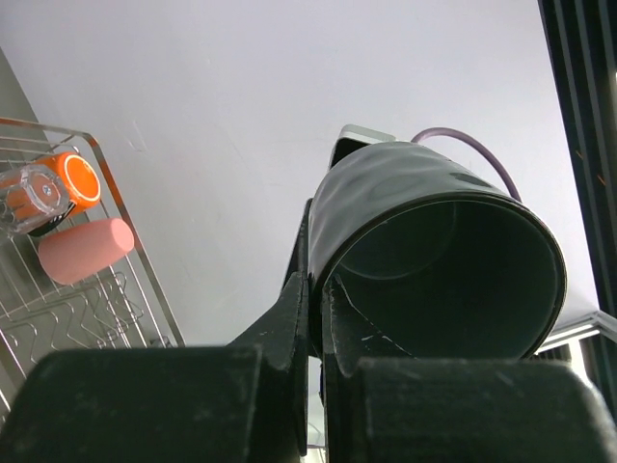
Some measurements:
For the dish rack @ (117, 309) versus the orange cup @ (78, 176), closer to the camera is the orange cup.
